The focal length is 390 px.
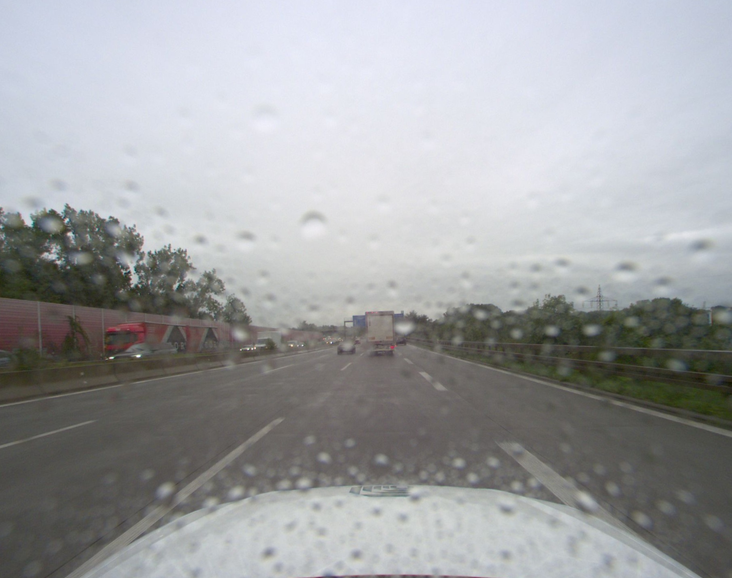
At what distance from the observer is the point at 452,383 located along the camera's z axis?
12341 millimetres

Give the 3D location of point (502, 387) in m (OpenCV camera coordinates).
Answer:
(4.09, 2.90, 11.32)

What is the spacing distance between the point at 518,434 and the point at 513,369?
11342 mm

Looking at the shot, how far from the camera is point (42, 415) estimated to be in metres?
8.68

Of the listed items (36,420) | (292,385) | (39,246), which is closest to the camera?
(36,420)

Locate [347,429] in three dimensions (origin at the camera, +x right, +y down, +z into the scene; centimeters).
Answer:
(-29, 235, 643)

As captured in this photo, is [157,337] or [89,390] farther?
[157,337]

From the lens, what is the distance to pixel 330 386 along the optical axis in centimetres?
1298

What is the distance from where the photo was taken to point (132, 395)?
38.5ft

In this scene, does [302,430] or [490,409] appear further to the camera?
[490,409]

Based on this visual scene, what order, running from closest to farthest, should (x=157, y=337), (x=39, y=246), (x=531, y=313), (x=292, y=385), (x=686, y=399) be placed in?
(x=686, y=399)
(x=292, y=385)
(x=531, y=313)
(x=157, y=337)
(x=39, y=246)

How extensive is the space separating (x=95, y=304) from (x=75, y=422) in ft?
161

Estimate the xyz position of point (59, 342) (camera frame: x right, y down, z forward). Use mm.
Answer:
(-29422, 5224, 38437)

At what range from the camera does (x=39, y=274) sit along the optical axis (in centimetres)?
4767

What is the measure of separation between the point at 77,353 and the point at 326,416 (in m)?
43.4

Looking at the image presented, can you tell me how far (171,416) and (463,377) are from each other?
9.64 metres

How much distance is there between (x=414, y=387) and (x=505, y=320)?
67.6 metres

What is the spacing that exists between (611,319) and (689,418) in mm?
13391

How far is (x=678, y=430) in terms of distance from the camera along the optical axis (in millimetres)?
5652

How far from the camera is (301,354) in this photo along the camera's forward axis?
156ft

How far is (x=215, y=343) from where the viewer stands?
51977mm

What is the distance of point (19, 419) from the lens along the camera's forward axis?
818 centimetres

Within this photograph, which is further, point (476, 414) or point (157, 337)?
point (157, 337)
